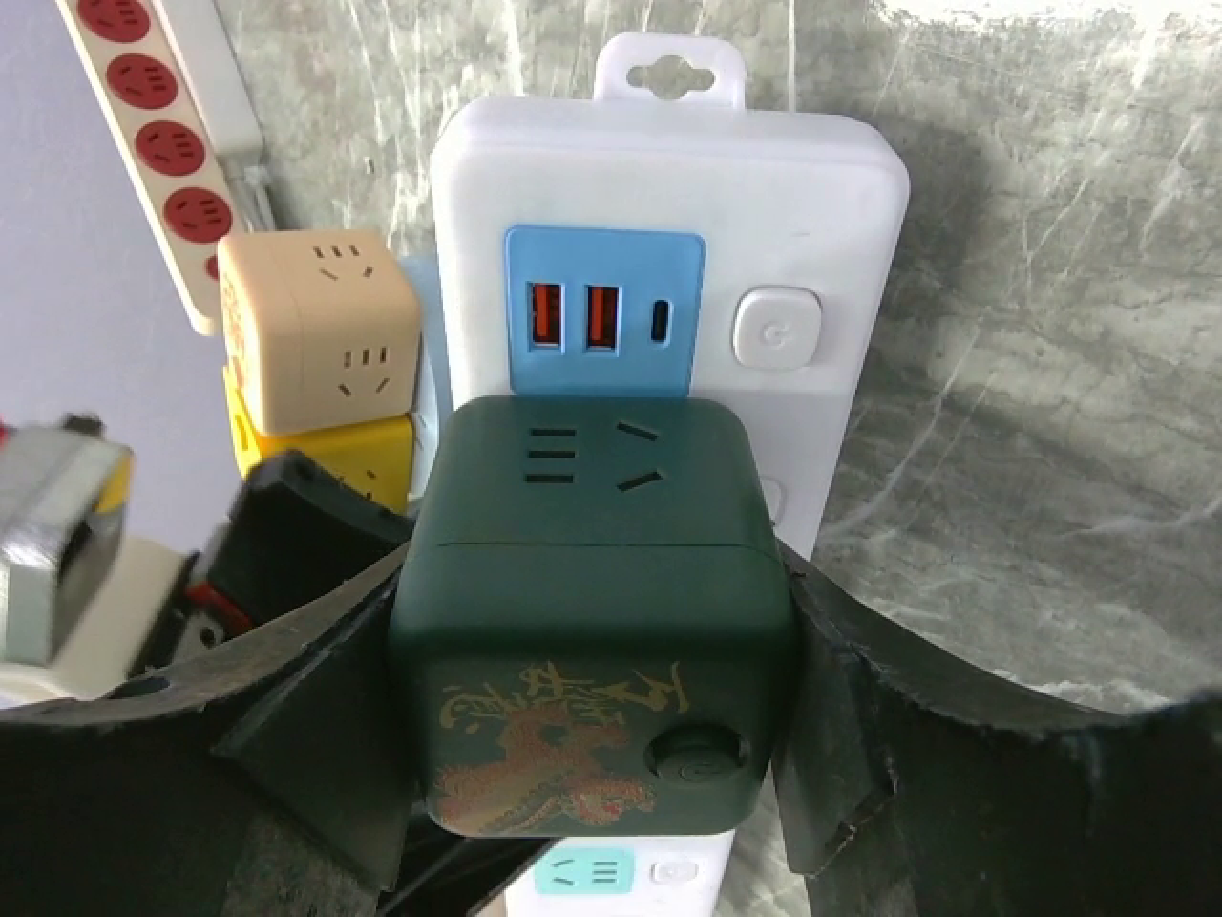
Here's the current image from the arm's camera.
- Tapping the beige plug at [319, 310] on its right edge sends it which way, toward the centre or away from the centre of the image?
- away from the centre
- Measuring horizontal pixel position from the image's left edge, is the beige plug at [319, 310] farther from that edge than the green cube at [592, 625]?
- no
- In the camera image, is it false that the green cube at [592, 625] isn't on the yellow plug at [367, 457]'s left?
- no
- Scanning upward from the bottom edge of the image, which of the beige plug at [319, 310] or the yellow plug at [367, 457] do you hit first?
- the yellow plug
